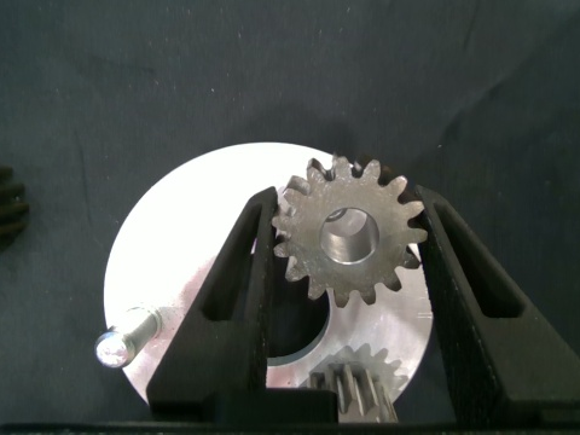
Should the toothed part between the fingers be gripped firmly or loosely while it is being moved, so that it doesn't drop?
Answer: Firmly
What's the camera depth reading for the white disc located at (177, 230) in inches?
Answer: approximately 6.4 in
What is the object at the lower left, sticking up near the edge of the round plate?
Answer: A metal pin
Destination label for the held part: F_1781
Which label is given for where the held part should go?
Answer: The held part should go to F_1781.
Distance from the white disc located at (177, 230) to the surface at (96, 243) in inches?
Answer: approximately 1.5 in
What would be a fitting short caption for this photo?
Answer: Gripper holding a metal gear
